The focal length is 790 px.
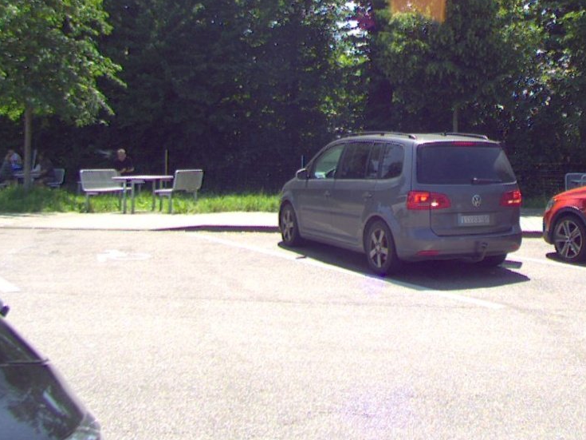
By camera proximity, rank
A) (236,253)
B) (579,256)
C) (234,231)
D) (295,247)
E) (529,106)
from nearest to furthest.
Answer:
1. (579,256)
2. (236,253)
3. (295,247)
4. (234,231)
5. (529,106)

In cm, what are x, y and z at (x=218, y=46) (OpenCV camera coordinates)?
(-248, -564, 2669)

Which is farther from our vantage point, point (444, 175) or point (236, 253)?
point (236, 253)

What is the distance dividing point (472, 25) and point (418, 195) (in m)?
9.63

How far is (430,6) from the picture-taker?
17.4 metres

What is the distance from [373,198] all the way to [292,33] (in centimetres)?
1973

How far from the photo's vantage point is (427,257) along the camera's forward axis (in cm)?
879

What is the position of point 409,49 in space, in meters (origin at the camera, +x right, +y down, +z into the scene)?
(2.67, -3.73, 17.71)

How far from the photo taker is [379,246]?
925cm

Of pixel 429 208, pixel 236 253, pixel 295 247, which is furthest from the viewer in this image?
pixel 295 247

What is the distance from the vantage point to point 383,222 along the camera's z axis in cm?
916

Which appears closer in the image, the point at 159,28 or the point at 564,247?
the point at 564,247

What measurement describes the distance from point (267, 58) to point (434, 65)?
38.5ft

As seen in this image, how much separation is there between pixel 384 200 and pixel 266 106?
19979 millimetres

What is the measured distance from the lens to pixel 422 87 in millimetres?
18425

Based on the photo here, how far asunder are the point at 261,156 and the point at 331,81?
4316 mm

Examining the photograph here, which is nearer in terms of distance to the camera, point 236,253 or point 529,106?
point 236,253

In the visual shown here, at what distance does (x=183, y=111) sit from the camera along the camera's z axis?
27012mm

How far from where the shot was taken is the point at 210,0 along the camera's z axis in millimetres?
26665

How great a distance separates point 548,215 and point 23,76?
12.4 meters

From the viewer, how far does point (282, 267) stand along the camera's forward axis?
958 cm

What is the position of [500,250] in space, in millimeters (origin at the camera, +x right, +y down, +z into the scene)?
(2387, 335, 8992)

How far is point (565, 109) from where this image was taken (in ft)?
80.5
